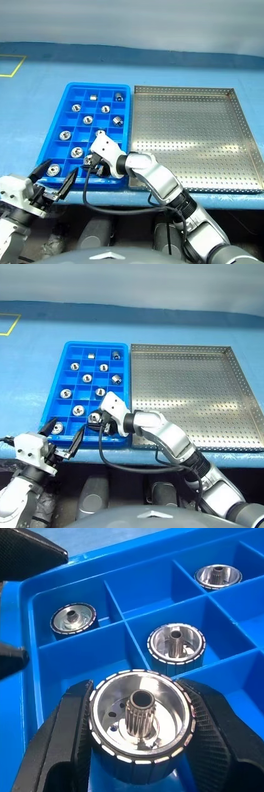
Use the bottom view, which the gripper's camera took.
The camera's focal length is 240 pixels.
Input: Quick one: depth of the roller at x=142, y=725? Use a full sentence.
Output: From the viewpoint of this photo, the roller at x=142, y=725 is 8.1 centimeters away.
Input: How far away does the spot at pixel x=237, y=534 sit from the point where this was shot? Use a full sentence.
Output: From where the picture was taken, the spot at pixel x=237, y=534 is about 18.8 centimeters away.
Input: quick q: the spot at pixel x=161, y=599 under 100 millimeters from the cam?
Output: No
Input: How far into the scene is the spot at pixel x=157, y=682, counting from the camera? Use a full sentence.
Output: The spot at pixel x=157, y=682 lies at roughly 9.3 centimeters from the camera.
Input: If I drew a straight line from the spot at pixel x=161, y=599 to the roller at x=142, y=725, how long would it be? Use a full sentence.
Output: The vector from the spot at pixel x=161, y=599 to the roller at x=142, y=725 has a length of 14.6 centimeters.
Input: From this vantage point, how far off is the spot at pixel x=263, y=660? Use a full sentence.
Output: Looking through the camera, the spot at pixel x=263, y=660 is about 12.9 centimeters away.
